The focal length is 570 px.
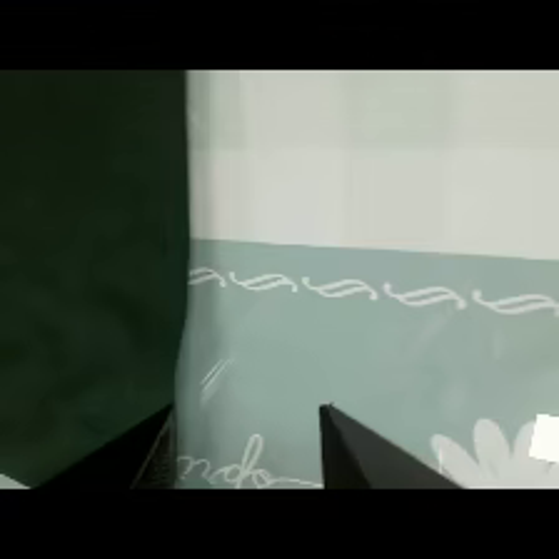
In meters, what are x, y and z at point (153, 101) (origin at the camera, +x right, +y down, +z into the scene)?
(-0.038, -0.090, 0.243)

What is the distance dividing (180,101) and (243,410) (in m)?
0.158

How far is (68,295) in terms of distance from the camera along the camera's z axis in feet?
1.037

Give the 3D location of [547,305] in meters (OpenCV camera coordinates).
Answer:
(0.117, -0.003, 0.221)

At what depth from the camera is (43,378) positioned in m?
0.356

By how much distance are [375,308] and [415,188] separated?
0.055 metres

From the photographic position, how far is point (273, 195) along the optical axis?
243mm

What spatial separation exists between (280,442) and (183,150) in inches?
6.22

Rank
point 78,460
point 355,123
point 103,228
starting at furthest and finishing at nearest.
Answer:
point 78,460 > point 103,228 > point 355,123

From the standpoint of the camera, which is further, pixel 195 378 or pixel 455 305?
pixel 195 378

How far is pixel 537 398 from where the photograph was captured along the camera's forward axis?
239mm

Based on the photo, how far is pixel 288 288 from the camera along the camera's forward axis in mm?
261

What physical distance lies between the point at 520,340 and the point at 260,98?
142 mm

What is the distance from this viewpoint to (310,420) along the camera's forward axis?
11.46 inches

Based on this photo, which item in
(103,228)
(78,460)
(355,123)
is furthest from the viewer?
(78,460)

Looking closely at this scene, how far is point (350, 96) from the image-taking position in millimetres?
213

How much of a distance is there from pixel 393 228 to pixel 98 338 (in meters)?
0.175

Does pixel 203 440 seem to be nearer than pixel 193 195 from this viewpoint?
No

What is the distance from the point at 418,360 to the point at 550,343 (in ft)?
0.170

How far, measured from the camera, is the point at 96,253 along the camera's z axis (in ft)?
0.967

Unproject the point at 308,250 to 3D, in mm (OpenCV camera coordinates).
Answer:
(28, -27, 249)

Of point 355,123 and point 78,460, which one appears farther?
point 78,460

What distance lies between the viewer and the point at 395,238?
0.232 m
